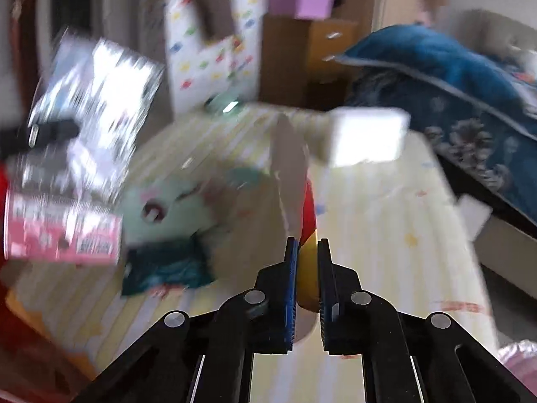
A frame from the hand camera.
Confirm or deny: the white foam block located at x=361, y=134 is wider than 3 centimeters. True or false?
true

